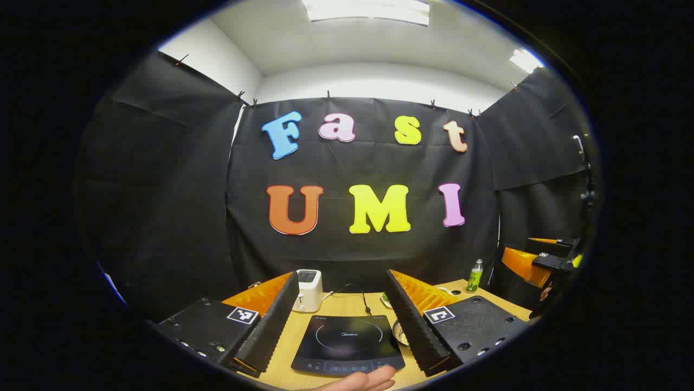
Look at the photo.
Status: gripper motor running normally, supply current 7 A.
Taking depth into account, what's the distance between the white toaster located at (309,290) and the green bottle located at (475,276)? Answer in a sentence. The distance is about 75.5 centimetres.
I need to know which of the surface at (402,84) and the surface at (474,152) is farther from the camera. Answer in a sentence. My answer is the surface at (402,84).
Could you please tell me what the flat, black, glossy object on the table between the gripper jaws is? An induction cooktop
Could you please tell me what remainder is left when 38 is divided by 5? The remainder is 3 when 38 is divided by 5.
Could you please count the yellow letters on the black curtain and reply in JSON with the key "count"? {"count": 2}
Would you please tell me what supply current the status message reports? The reported supply current is 7 A.
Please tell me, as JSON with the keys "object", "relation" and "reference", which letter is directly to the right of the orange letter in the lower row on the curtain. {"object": "letter M", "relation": "directly to the right of", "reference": "orange letter"}
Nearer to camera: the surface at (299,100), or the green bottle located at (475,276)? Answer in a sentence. That's the green bottle located at (475,276).
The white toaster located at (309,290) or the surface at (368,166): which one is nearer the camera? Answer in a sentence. The white toaster located at (309,290) is closer.
